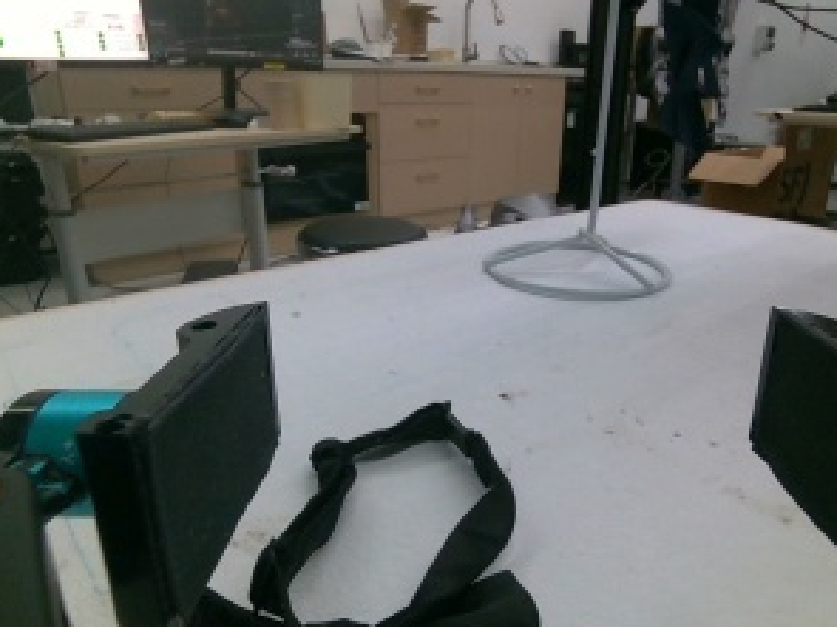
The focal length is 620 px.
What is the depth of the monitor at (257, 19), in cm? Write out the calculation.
Real size ≈ 49.7 cm
Edges: (146, 19), (322, 19)
Apparent size = 322 - 146 = 176 px
Depth = focal length × real size / apparent size = 620 × 49.7 / 176 = 175.1 cm
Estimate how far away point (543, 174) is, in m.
3.58
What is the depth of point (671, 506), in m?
0.21
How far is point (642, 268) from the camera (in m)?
0.48
